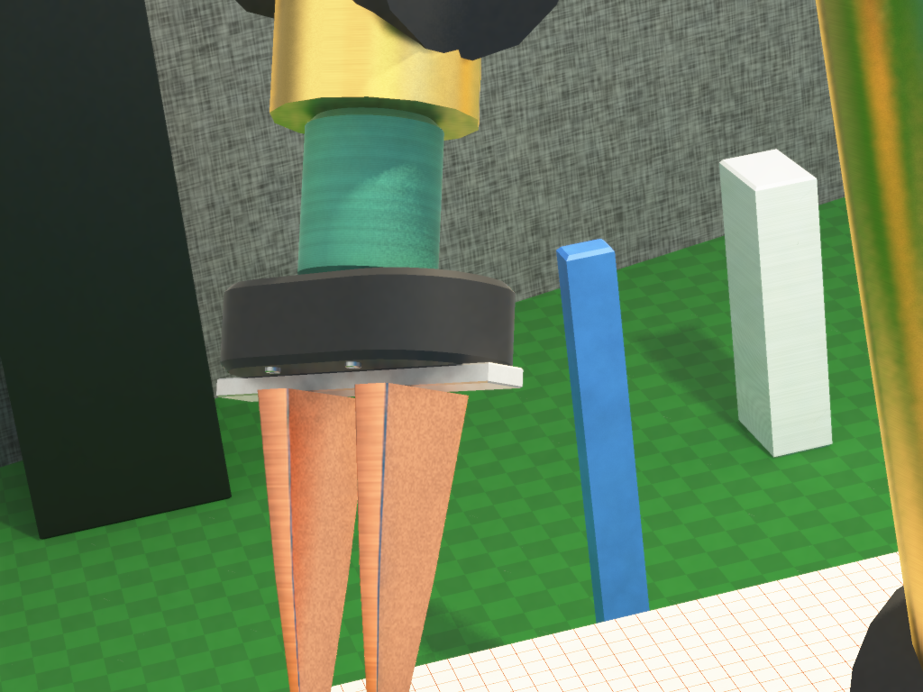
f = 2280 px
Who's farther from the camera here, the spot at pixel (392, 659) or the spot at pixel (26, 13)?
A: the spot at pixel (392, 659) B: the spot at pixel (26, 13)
B: the spot at pixel (26, 13)
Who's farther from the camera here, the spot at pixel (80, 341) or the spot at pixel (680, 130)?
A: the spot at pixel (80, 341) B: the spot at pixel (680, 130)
B: the spot at pixel (680, 130)
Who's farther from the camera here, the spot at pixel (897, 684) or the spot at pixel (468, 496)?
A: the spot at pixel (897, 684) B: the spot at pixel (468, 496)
B: the spot at pixel (468, 496)
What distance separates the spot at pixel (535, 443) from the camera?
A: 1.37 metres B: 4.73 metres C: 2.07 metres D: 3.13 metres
D: 3.13 metres
